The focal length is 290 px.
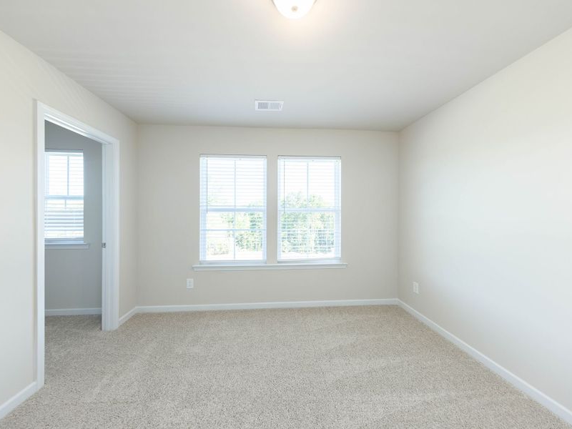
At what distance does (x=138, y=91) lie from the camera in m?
2.74

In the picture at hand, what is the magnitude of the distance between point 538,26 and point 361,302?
336 centimetres

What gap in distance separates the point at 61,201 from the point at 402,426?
4275mm

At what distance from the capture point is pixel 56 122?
2.34 metres

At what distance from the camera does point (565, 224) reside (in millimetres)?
1909

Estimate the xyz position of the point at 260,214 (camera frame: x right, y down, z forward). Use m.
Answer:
(-0.35, -0.01, 4.00)

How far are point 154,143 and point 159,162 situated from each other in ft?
0.87

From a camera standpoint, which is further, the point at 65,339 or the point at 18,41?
the point at 65,339

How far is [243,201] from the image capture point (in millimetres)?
3964

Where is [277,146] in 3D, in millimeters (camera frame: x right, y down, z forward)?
(-116, -925, 3965)

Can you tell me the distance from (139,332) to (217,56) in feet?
9.46

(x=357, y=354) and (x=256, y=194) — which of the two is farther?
(x=256, y=194)

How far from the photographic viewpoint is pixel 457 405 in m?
2.02

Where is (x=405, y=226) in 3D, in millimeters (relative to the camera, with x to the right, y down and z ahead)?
(1619, 159, 3972)

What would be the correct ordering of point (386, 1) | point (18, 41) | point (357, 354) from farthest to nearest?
point (357, 354), point (18, 41), point (386, 1)

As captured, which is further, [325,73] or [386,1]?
[325,73]

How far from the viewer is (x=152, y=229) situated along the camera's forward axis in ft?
12.4

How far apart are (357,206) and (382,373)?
2.23 metres

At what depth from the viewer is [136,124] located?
375cm

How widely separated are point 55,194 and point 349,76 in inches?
148

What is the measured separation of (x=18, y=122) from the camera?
1.92m

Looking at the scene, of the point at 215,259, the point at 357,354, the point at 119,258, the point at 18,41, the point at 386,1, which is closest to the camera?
the point at 386,1

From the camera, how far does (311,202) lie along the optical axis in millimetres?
4083
